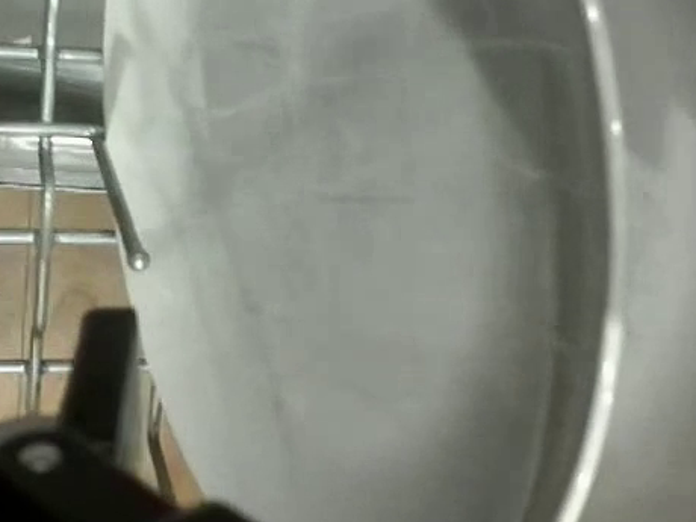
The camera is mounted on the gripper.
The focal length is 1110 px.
Check: the surface at [444, 392] nearer than 3 inches to camera? No
What depth does the camera see the surface at [416, 430] at (inches)? Answer in a sentence. The scene depth at the surface at [416, 430] is 8.3 inches.
How much distance separates the camera from the surface at [350, 230] (inches)? Answer in a sentence. The surface at [350, 230] has a depth from the camera of 8.8 inches.
Say how far the surface at [444, 392] is from the surface at [350, 230]. Use inches. Reply in plain English. Straight-line distance, the surface at [444, 392] to the surface at [350, 230]: 1.6 inches.
